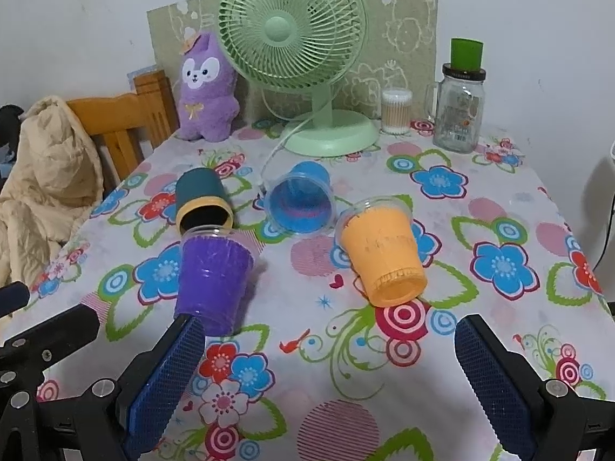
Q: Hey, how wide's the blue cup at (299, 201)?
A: 3.1 inches
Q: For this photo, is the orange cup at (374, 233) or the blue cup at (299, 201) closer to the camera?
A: the orange cup
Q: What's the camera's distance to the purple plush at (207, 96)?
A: 22.0 inches
